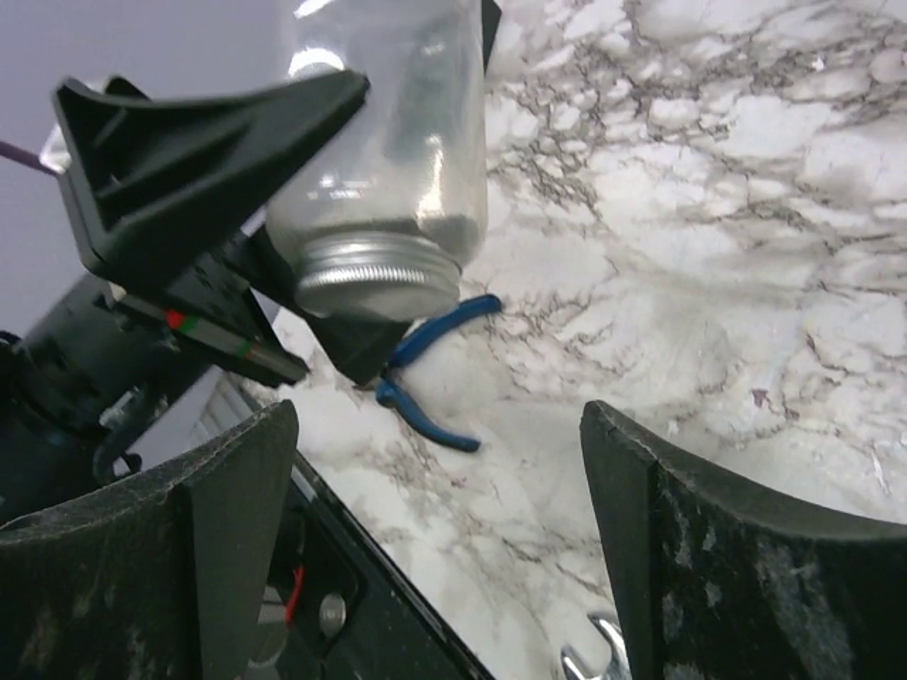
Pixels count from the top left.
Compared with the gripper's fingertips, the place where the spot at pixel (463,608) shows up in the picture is lower.
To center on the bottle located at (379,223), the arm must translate left.
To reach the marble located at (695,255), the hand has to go right.
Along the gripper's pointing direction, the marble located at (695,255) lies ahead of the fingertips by 7 inches.
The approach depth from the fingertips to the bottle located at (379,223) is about 2 inches.
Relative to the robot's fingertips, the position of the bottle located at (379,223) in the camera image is higher.
